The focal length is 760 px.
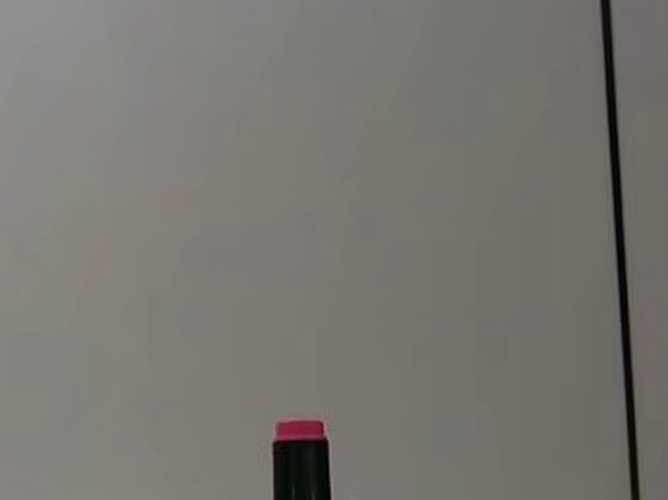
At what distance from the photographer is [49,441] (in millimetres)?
430

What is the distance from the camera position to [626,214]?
1.087 feet

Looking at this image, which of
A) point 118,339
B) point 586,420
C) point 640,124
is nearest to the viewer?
point 640,124

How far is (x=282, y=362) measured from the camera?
15.16 inches

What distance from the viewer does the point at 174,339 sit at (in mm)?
397

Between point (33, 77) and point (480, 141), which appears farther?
point (33, 77)

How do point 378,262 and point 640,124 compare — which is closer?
point 640,124

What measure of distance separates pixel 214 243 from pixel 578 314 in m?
0.176

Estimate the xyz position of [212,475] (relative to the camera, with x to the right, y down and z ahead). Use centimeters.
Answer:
(-6.7, 12.5, 40.9)

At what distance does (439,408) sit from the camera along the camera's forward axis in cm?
37.0

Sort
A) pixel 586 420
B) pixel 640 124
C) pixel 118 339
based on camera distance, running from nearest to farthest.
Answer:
pixel 640 124 → pixel 586 420 → pixel 118 339

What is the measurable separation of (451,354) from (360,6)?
0.538 feet

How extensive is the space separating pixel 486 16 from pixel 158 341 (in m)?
0.226

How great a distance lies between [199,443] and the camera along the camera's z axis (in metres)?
0.407

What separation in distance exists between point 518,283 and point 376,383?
85 millimetres

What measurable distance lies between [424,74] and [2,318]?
0.880ft

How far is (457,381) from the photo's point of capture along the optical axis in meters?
0.365

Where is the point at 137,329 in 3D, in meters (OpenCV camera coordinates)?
(-0.106, 0.043, 0.401)

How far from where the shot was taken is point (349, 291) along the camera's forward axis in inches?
14.53

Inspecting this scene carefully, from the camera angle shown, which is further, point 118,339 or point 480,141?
point 118,339

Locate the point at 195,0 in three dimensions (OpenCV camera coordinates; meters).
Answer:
(-0.065, -0.116, 0.358)

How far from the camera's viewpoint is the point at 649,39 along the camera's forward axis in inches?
12.38

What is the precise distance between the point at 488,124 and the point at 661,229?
0.085 m
